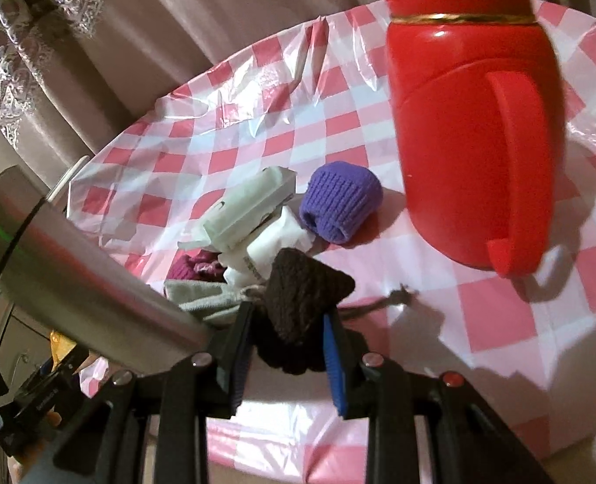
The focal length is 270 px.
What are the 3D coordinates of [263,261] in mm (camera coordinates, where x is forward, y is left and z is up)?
(238, 31, -17)

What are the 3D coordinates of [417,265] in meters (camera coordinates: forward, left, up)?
(0.200, -0.095, -0.019)

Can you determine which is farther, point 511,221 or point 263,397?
point 263,397

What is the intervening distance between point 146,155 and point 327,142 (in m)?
0.358

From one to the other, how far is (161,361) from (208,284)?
90mm

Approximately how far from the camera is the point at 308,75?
44.0 centimetres

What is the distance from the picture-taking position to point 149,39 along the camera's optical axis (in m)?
0.401

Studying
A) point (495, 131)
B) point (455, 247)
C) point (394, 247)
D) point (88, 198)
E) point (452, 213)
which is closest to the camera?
point (495, 131)

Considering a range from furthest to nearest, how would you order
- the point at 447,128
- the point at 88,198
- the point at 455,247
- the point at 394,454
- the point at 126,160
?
the point at 126,160 > the point at 88,198 > the point at 455,247 > the point at 447,128 > the point at 394,454

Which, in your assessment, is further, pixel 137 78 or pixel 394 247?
pixel 137 78

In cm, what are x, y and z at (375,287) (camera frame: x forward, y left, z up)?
(20.5, -6.1, -3.6)

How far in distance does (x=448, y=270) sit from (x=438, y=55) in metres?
0.152

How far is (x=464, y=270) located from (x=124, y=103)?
75.0 cm

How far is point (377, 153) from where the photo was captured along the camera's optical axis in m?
0.314

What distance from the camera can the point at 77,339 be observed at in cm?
11.1

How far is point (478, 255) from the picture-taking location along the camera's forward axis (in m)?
0.157

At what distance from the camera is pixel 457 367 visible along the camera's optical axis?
0.459 ft

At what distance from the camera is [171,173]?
46.2 centimetres

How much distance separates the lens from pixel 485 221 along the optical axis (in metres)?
0.129

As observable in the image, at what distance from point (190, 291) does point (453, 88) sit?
0.809 ft

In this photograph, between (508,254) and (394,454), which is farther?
(508,254)

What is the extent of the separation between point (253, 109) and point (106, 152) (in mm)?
318

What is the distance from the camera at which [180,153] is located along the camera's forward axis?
0.495m
